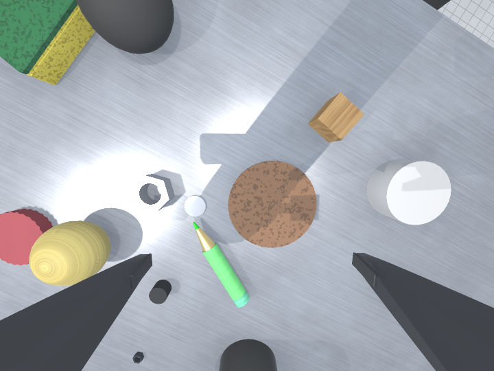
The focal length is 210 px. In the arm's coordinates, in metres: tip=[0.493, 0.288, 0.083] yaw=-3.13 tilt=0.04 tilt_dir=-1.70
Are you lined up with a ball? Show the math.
Ball: at (69, 253)
Where the gripper would land: (247, 205)
Gap right in the picture ≈ -0.146 m
Gap up in the picture ≈ -0.028 m
Picture right, in the arm's axes = (cos(yaw), sin(yaw)) = (cos(-3.13), sin(-3.13)) = (-1.000, -0.012)
Picture up, in the arm's axes = (-sin(yaw), cos(yaw)) = (0.012, -1.000)
Move = gap right * picture right + gap up * picture up = -0.146 * (-1.000, -0.012) + (-0.028) * (0.012, -1.000) = (0.146, 0.030) m
New position = tip + move = (0.493, 0.288) + (0.146, 0.030) = (0.639, 0.318) m
Length of the move = sqrt(0.146^2 + 0.030^2) = 0.149 m
Lined up (within 0.02 m)? 0.149 >= 0.02, so no
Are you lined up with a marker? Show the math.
Marker: at (222, 268)
Where the gripper would land: (247, 205)
Gap right in the picture ≈ -0.026 m
Gap up in the picture ≈ -0.064 m
Picture right, in the arm's axes = (cos(yaw), sin(yaw)) = (cos(-3.13), sin(-3.13)) = (-1.000, -0.012)
Picture up, in the arm's axes = (-sin(yaw), cos(yaw)) = (0.012, -1.000)
Move = gap right * picture right + gap up * picture up = -0.026 * (-1.000, -0.012) + (-0.064) * (0.012, -1.000) = (0.025, 0.064) m
New position = tip + move = (0.493, 0.288) + (0.025, 0.064) = (0.518, 0.352) m
Length of the move = sqrt(0.025^2 + 0.064^2) = 0.069 m
Lined up (within 0.02 m)? 0.069 >= 0.02, so no
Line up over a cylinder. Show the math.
Cylinder: at (409, 191)
Where the gripper would land: (247, 205)
Gap right in the picture ≈ 0.144 m
Gap up in the picture ≈ 0.018 m
Picture right, in the arm's axes = (cos(yaw), sin(yaw)) = (cos(-3.13), sin(-3.13)) = (-1.000, -0.012)
Picture up, in the arm's axes = (-sin(yaw), cos(yaw)) = (0.012, -1.000)
Move = gap right * picture right + gap up * picture up = 0.144 * (-1.000, -0.012) + 0.018 * (0.012, -1.000) = (-0.144, -0.020) m
New position = tip + move = (0.493, 0.288) + (-0.144, -0.020) = (0.349, 0.268) m
Length of the move = sqrt((-0.144)^2 + (-0.020)^2) = 0.145 m
Lined up already (within 0.02 m)? 0.145 >= 0.02, so no
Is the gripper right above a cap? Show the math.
Cap: at (160, 291)
Where the gripper would land: (247, 205)
Gap right in the picture ≈ -0.091 m
Gap up in the picture ≈ -0.088 m
Picture right, in the arm's axes = (cos(yaw), sin(yaw)) = (cos(-3.13), sin(-3.13)) = (-1.000, -0.012)
Picture up, in the arm's axes = (-sin(yaw), cos(yaw)) = (0.012, -1.000)
Move = gap right * picture right + gap up * picture up = -0.091 * (-1.000, -0.012) + (-0.088) * (0.012, -1.000) = (0.090, 0.089) m
New position = tip + move = (0.493, 0.288) + (0.090, 0.089) = (0.583, 0.377) m
Length of the move = sqrt(0.090^2 + 0.089^2) = 0.127 m
Lined up (within 0.02 m)? 0.127 >= 0.02, so no
